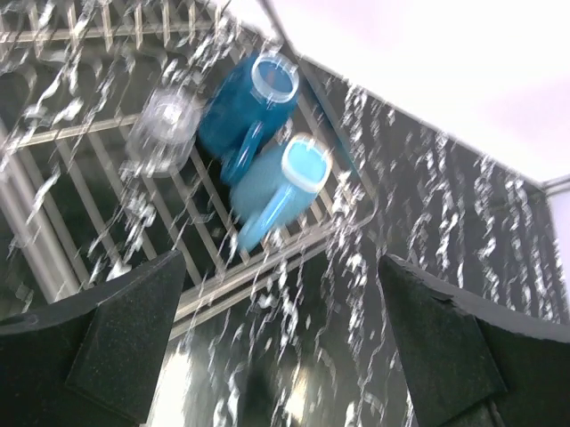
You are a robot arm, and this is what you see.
With pixel x increasing to the right, is the dish rack at (84,62)'s x-coordinate minus the image centre's x positive or negative?
A) positive
B) negative
B
Is the dish rack at (84,62) more or less of a hazard to an arm working on the right side of the view than to one on the left?
A) more
B) less
B
